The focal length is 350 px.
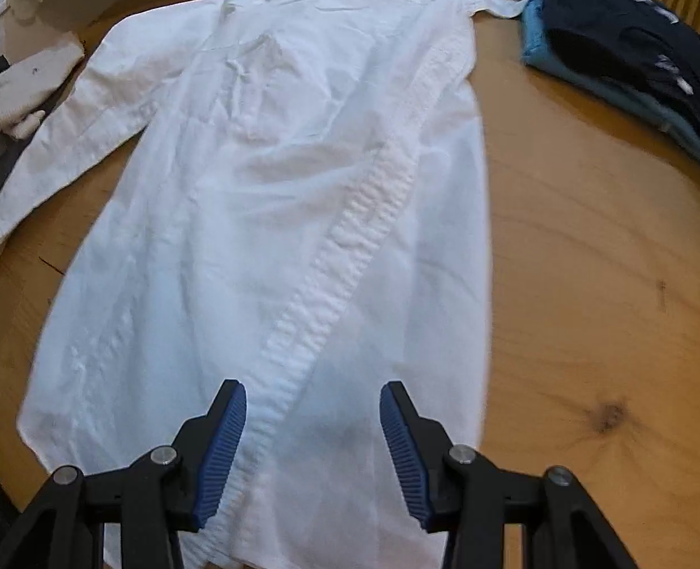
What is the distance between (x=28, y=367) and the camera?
176 millimetres

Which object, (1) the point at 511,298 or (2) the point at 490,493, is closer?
(2) the point at 490,493

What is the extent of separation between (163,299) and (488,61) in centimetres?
29.6

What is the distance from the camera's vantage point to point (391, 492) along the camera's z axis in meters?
0.133

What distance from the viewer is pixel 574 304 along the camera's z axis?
0.512 feet

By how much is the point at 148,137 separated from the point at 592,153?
0.308 m

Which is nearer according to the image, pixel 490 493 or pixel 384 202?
pixel 490 493

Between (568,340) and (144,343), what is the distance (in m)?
0.219

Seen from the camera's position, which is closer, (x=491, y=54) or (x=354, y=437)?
(x=354, y=437)

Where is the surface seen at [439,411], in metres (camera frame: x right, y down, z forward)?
(0.040, 0.055, 0.143)

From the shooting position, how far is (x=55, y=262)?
0.206m

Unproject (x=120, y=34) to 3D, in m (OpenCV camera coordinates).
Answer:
(-0.210, -0.246, 0.213)

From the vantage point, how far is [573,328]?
0.152 meters

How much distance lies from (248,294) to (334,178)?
7.4 centimetres

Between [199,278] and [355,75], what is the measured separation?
16.1cm

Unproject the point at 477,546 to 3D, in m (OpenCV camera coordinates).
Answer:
(0.026, 0.049, 0.049)

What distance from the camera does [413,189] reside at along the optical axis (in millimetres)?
179

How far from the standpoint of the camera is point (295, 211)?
0.172 metres

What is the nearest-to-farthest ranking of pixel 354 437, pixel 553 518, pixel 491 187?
pixel 553 518
pixel 354 437
pixel 491 187

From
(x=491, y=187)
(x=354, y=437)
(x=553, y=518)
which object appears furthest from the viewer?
(x=491, y=187)

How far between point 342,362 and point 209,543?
0.378ft

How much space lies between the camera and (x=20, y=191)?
0.199 meters

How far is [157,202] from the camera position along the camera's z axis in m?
0.179
